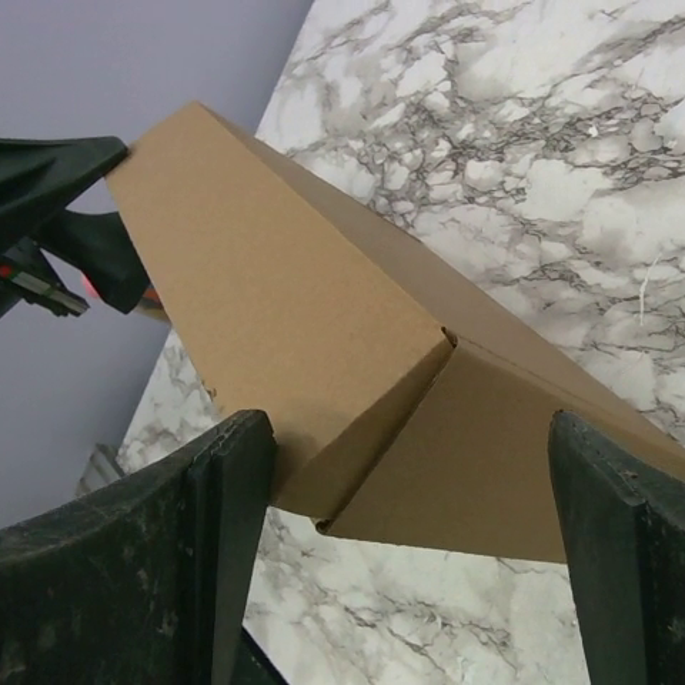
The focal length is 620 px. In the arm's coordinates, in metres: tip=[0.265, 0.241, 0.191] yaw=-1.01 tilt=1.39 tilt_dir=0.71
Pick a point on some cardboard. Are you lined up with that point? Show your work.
Cardboard: at (341, 336)
Going straight down, the gripper lands at: (410, 424)
Offset right in the image: about -0.013 m
Offset up in the image: about 0.024 m
Image right, in the arm's axes = (cos(yaw), sin(yaw)) = (cos(-1.01), sin(-1.01)) = (0.532, -0.847)
Image up, in the arm's axes = (-sin(yaw), cos(yaw)) = (0.847, 0.532)
Move = offset right * image right + offset up * image up = -0.013 * (0.532, -0.847) + 0.024 * (0.847, 0.532) = (0.013, 0.024) m
New position = tip + move = (0.265, 0.241) + (0.013, 0.024) = (0.278, 0.265) m
Length of the move = sqrt(0.013^2 + 0.024^2) = 0.027 m
Lined up (within 0.02 m)? 0.027 >= 0.02, so no
